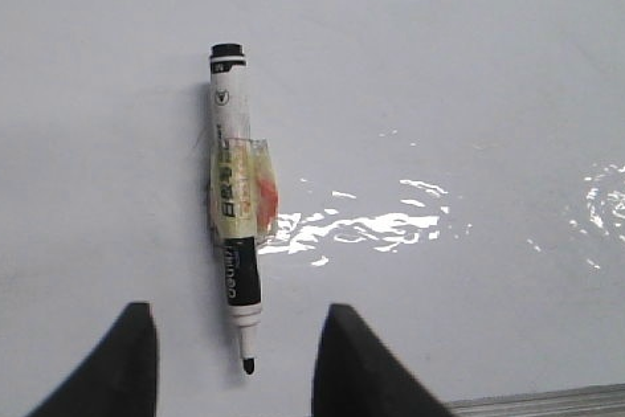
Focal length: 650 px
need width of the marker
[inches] Roughly 0.7 inches.
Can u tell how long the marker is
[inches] Roughly 5.2 inches.
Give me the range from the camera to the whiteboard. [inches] The camera is 11.8 inches from the whiteboard.
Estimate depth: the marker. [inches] I'd say 10.3 inches.
